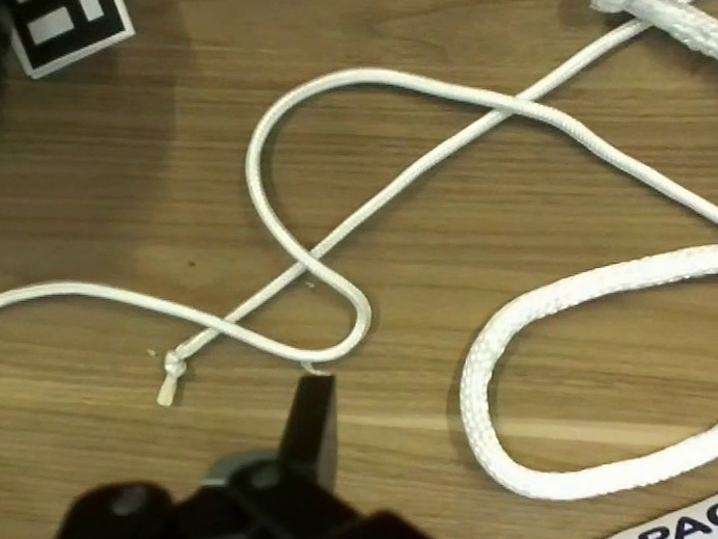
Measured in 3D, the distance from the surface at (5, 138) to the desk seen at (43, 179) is 24 mm.
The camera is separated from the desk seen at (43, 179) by 372 mm.
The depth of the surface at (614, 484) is 380 mm.
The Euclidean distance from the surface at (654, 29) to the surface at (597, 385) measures 171 mm.
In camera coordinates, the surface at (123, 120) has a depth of 362 mm.
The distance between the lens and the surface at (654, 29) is 331 mm.
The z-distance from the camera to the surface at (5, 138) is 368 mm.
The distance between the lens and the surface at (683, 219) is 352 mm.
